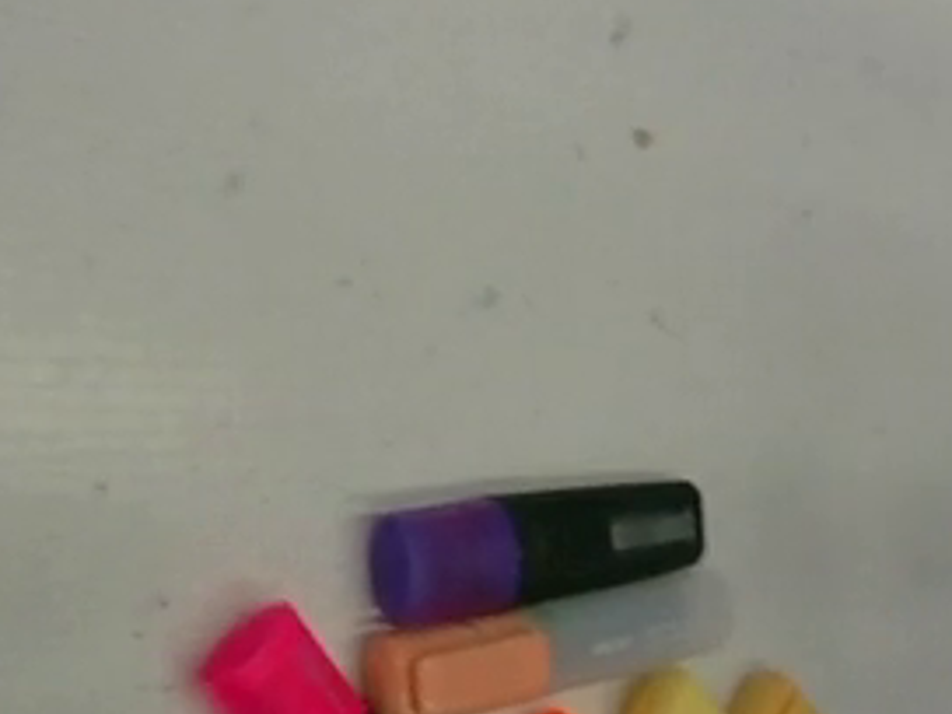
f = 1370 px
Is the purple cap at (x=442, y=561)'s width under 5.4 centimetres?
yes
What distance is there between the purple cap at (x=442, y=561) and the pink cap at (x=285, y=701)? Reply in plain English.
Measured in 3D, the distance from the purple cap at (x=442, y=561) to the pink cap at (x=285, y=701) is 5.0 centimetres.
please estimate depth for the pink cap at (x=285, y=701)
Reply in plain English.
The pink cap at (x=285, y=701) is at a depth of 28.5 centimetres.
